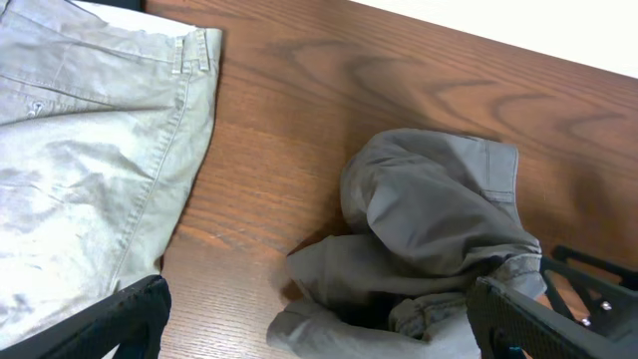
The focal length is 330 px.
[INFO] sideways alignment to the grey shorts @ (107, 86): Left 23 cm
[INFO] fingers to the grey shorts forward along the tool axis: 29 cm
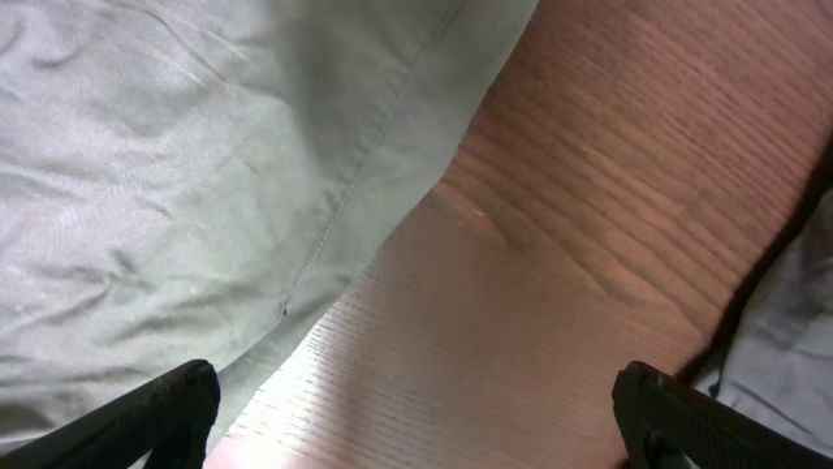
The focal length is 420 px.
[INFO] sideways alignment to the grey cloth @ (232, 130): Left 8 cm
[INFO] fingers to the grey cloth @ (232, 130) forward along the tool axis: 10 cm
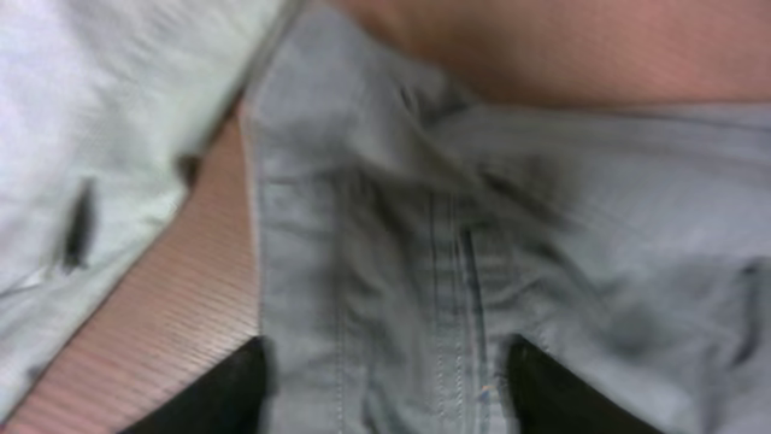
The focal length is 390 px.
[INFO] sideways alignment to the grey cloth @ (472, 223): Right 4 cm
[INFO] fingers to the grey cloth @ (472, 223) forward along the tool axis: 10 cm
